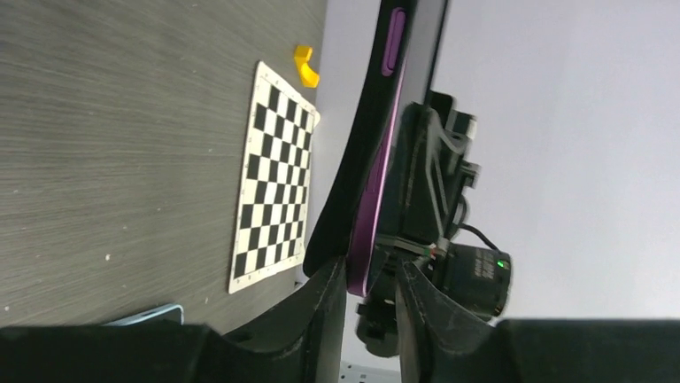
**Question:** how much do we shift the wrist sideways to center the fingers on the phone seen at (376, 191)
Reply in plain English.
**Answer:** Taken left-right from the claw, the phone seen at (376, 191) is located 0.4 cm right.

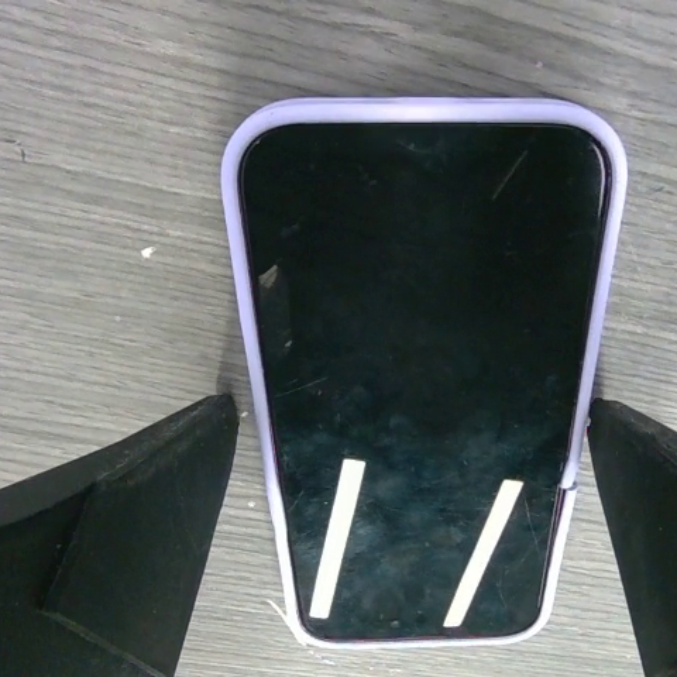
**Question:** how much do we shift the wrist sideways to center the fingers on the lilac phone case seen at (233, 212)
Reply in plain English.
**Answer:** Taken left-right from the claw, the lilac phone case seen at (233, 212) is located 3.3 cm left.

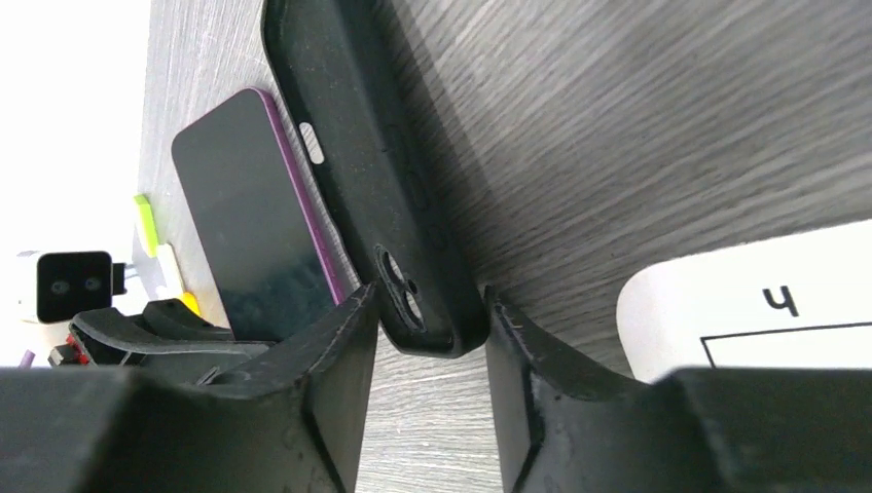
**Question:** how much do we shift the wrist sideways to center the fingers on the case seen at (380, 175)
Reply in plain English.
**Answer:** Taken left-right from the claw, the case seen at (380, 175) is located 1.8 cm left.

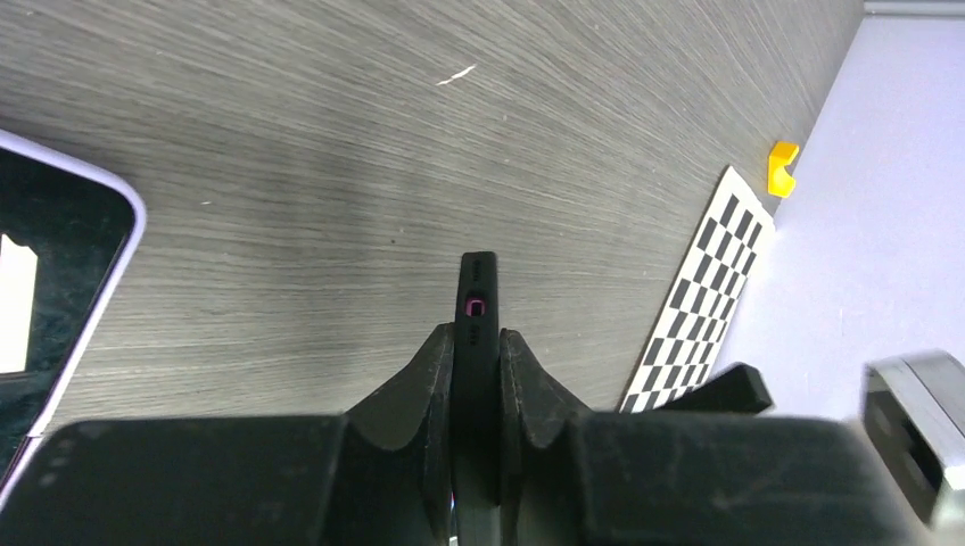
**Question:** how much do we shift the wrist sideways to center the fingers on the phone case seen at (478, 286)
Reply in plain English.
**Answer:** Taken left-right from the claw, the phone case seen at (478, 286) is located 0.2 cm right.

